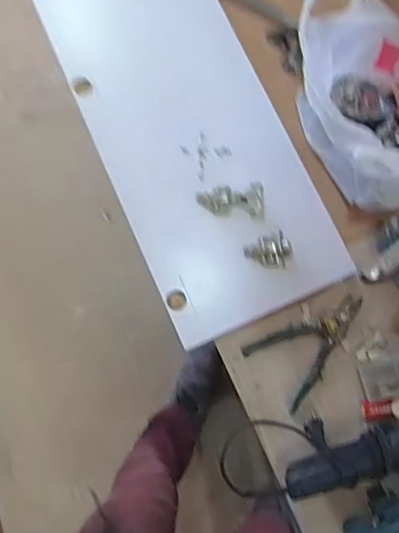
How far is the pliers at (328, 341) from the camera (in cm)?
92.4
